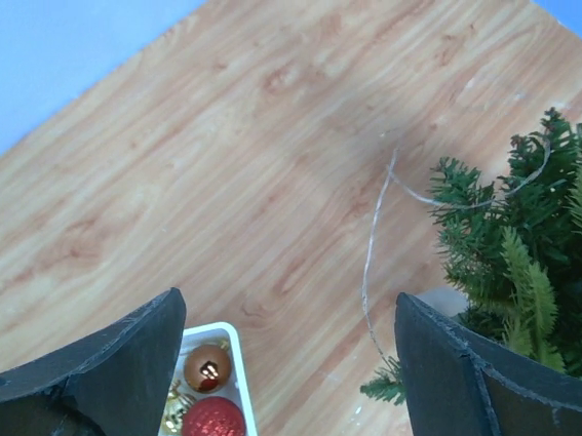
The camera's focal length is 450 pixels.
The gripper's remaining advance to be level with the red ball at 215,425 is 4.1 centimetres.
The gap between the jaw tips and the gold ball at 208,363 is about 30.2 centimetres.
The left-right offset of the white tray at 215,328 with respect to the end effector is 7.0 centimetres to the left.
The distance between the lens and the white tray at 215,328 is 41.5 centimetres.
Relative to the gripper, the red ball at 215,425 is on the left.
